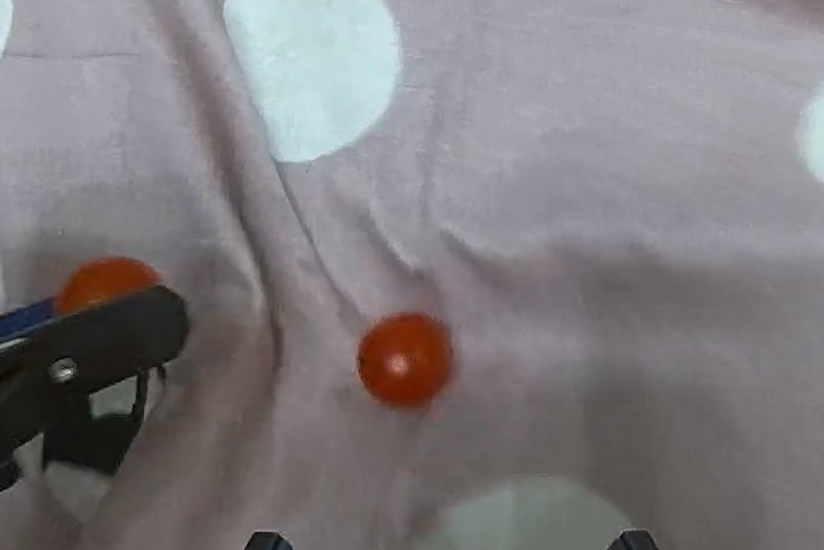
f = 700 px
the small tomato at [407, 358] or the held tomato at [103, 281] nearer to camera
The held tomato is the nearer one.
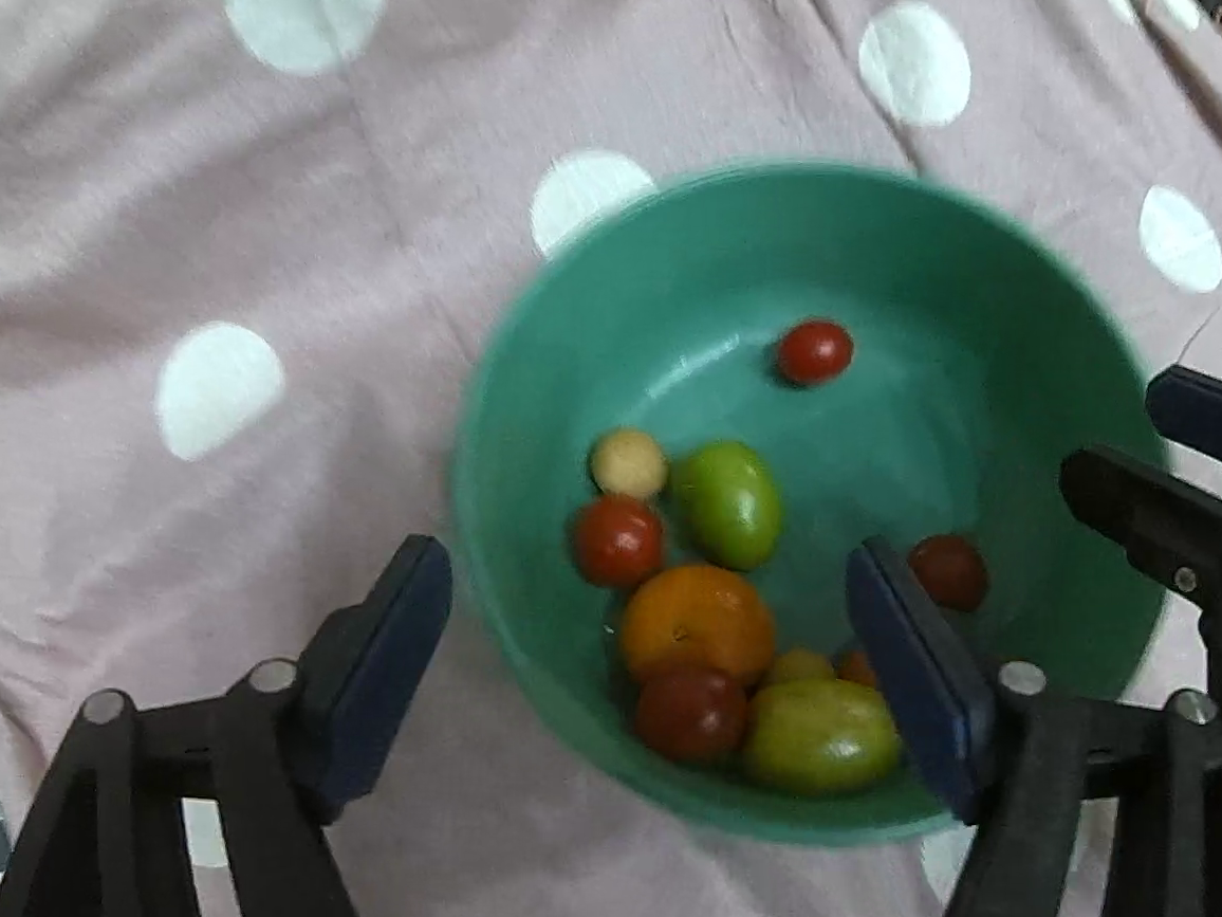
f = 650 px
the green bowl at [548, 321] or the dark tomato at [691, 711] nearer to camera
The dark tomato is the nearer one.
